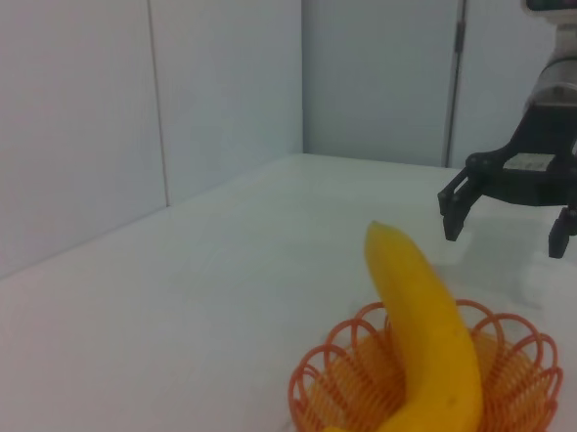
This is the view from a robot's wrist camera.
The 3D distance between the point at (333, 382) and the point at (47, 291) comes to 294 millimeters.
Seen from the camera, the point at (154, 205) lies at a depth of 692 millimeters.
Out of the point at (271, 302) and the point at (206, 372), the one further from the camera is the point at (271, 302).
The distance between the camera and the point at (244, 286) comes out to 513 millimeters.
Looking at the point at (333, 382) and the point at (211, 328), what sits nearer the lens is the point at (333, 382).
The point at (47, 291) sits 510 millimeters from the camera.
